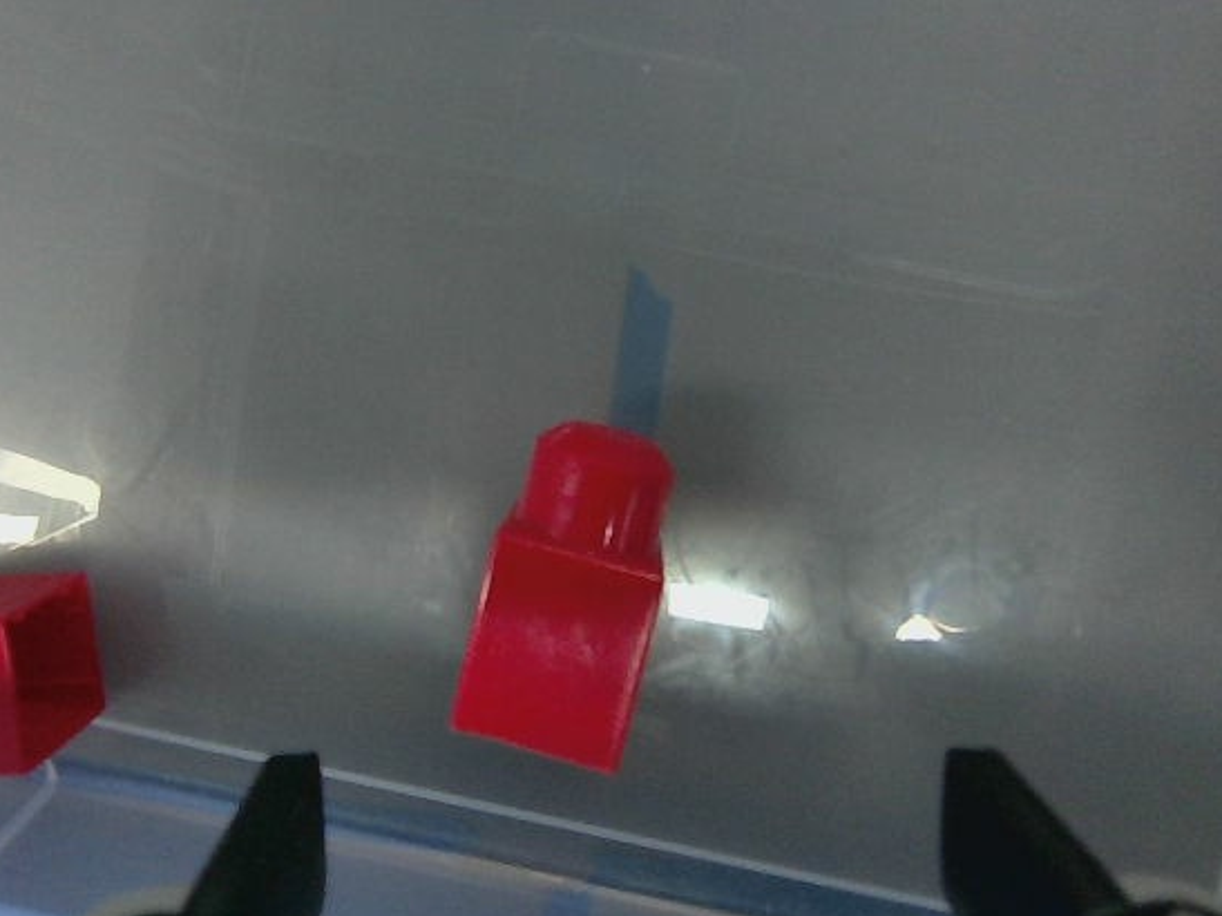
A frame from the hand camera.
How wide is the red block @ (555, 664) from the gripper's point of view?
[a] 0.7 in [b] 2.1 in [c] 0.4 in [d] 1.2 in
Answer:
[d] 1.2 in
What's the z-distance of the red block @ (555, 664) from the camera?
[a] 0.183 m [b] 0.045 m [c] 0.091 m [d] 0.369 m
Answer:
[a] 0.183 m
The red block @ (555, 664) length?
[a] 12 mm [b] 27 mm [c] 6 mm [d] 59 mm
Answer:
[d] 59 mm
